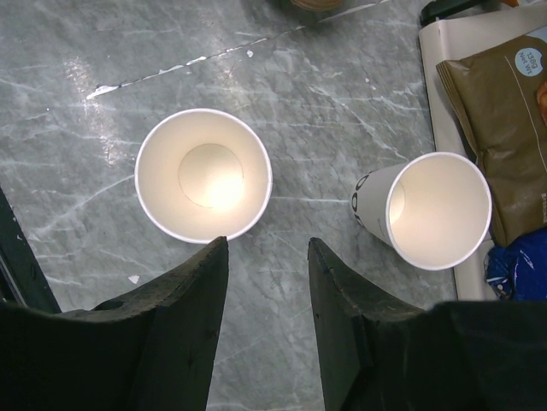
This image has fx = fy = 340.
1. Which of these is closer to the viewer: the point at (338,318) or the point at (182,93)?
point at (338,318)
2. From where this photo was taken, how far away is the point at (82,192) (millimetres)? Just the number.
310
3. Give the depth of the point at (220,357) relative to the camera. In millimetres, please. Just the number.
345
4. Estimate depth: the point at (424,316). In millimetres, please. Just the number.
38
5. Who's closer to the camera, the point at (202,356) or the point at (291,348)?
point at (202,356)
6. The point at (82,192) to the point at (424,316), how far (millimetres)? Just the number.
338
